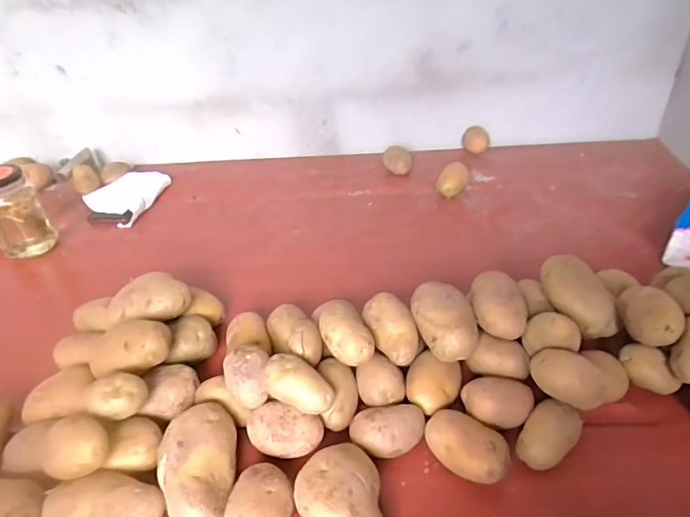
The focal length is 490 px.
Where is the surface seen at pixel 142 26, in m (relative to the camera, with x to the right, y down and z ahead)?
(-0.351, -0.403, 0.879)

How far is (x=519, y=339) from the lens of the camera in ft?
1.635

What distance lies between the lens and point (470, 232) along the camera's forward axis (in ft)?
2.404

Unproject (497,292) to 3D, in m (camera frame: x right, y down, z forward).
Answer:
(0.157, 0.035, 0.498)

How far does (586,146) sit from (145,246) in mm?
821

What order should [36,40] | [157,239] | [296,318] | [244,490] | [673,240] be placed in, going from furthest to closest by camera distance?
[36,40], [157,239], [673,240], [296,318], [244,490]

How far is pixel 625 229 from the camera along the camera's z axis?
72.0cm

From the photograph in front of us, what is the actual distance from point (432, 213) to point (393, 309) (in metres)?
0.348

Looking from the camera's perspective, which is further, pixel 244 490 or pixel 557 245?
pixel 557 245

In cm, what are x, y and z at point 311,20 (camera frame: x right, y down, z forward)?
(-5.7, -40.4, 84.8)

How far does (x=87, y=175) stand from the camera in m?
0.909

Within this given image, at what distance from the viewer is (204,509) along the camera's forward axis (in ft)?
1.284

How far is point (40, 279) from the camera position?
0.790 metres

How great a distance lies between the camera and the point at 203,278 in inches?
28.55

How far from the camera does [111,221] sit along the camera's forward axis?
84.2 centimetres

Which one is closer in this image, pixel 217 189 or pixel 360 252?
pixel 360 252

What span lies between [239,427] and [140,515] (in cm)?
10.7

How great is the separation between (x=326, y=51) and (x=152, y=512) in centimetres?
75.5

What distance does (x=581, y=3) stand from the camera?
0.803 m

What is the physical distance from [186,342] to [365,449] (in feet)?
0.754

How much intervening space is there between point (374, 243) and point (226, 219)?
0.861 feet

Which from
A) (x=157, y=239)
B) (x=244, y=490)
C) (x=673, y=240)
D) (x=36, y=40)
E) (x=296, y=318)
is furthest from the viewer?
(x=36, y=40)

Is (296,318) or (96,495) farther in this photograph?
(296,318)
